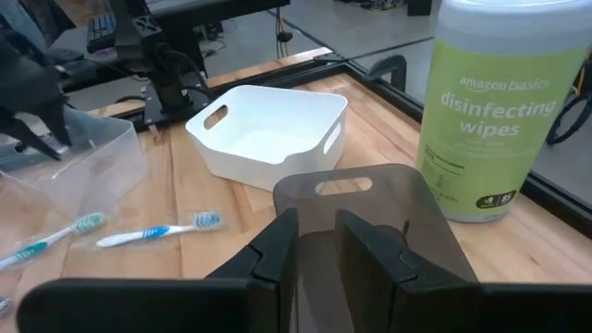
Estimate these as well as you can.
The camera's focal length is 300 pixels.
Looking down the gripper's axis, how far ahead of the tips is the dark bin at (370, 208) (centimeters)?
19 centimeters

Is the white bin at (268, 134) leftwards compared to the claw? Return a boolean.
true

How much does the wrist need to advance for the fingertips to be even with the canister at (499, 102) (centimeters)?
14 centimeters

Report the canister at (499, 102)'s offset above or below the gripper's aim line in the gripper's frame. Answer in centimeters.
up 2 centimeters

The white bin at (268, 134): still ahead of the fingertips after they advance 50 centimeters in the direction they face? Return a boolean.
false

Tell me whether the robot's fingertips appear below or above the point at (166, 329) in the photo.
above

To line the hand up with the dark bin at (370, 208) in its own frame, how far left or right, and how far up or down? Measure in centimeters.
right 7 centimeters; down 10 centimeters

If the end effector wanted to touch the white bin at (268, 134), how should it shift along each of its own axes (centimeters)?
left 5 centimeters; down 7 centimeters; forward 39 centimeters

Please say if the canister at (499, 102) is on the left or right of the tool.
right

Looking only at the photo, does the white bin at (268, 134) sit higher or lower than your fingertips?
higher

